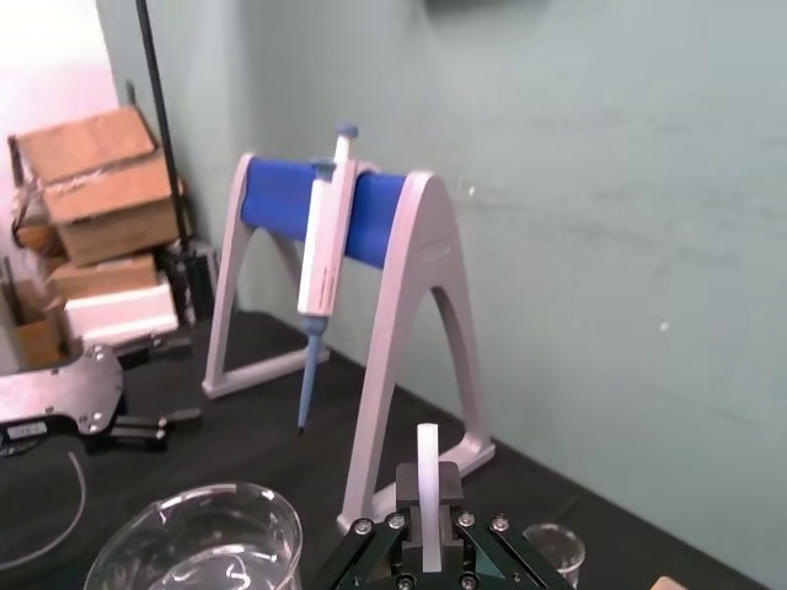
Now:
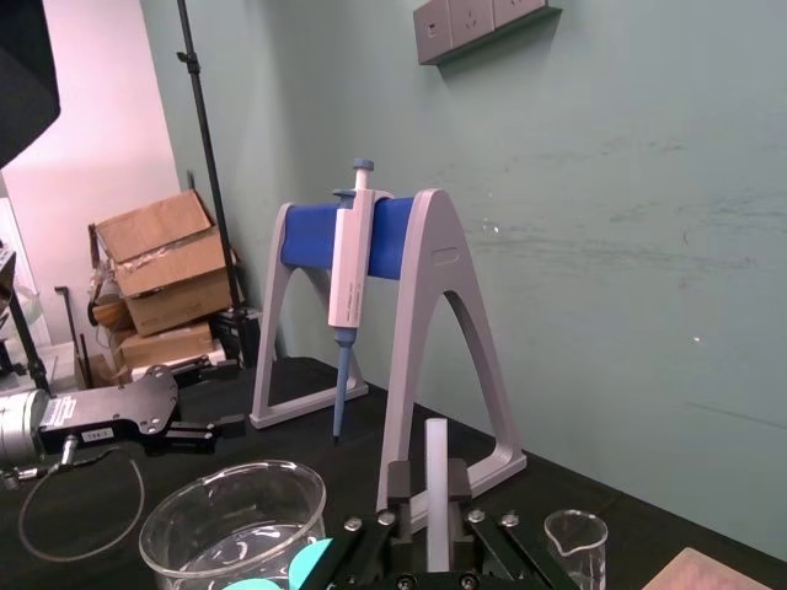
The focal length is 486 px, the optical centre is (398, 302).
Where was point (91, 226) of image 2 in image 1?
[11, 139]
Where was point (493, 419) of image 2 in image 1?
[466, 408]
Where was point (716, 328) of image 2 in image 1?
[684, 319]
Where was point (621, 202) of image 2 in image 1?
[607, 179]
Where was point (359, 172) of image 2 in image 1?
[341, 138]
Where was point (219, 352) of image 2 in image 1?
[164, 287]
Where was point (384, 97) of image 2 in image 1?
[358, 27]
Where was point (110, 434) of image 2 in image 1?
[42, 429]
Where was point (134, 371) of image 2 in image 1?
[69, 305]
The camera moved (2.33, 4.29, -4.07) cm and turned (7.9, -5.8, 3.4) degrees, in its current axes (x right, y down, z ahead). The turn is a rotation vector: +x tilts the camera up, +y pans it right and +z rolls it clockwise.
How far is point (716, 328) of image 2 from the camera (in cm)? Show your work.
Same point in image 1: (684, 319)
Lens distortion: small
Without the rotation = (684, 319) rotated by (-7.9, 5.8, -3.4) degrees = (762, 370)
Parallax in x = 762 - 716 = 46 px
Pixels from centre = 762 - 398 = 364 px
Depth = (focal length * move right - pixels from centre * move ahead) / parallax = (486 * 2.33 - 364 * (-4.07)) / 46 = (1132.38 - (-1481.48)) / 46 = 2613.86 / 46 = 56.8 cm
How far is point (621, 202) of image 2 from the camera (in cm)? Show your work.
Same point in image 1: (607, 179)
Lens distortion: small
Without the rotation = (607, 179) rotated by (-7.9, 5.8, -3.4) degrees = (655, 230)
Parallax in x = 655 - 621 = 34 px
Pixels from centre = 655 - 398 = 257 px
Depth = (focal length * move right - pixels from centre * move ahead) / parallax = (486 * 2.33 - 257 * (-4.07)) / 34 = (1132.38 - (-1045.99)) / 34 = 2178.37 / 34 = 64.1 cm
